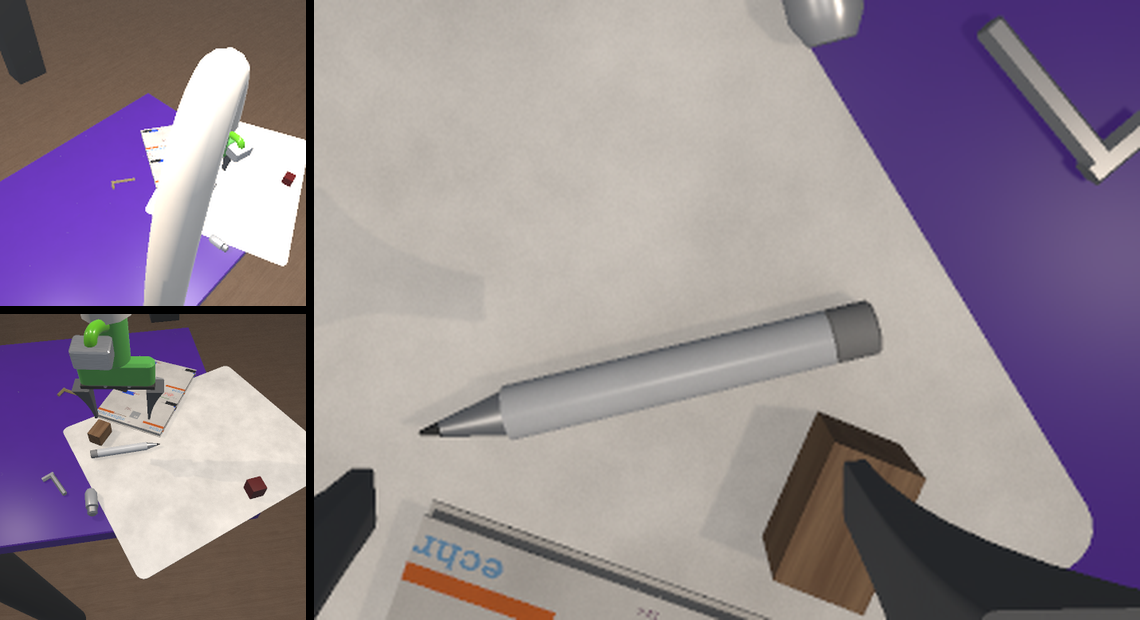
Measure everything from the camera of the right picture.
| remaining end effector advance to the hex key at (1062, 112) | 0.094 m |
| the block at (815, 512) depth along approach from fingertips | 0.077 m |
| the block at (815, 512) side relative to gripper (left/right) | right |
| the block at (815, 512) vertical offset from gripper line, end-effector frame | 0.039 m down |
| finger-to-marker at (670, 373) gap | 0.087 m |
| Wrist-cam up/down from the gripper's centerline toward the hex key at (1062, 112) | up |
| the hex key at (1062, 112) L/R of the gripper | right |
